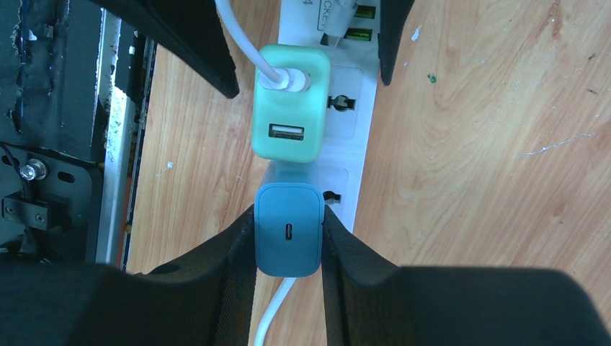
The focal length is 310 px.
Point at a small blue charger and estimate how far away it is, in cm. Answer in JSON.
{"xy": [289, 201], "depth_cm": 12.0}
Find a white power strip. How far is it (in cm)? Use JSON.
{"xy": [355, 60], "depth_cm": 14.1}
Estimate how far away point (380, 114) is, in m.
0.180
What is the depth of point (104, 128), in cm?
19.7
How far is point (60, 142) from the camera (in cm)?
19.7
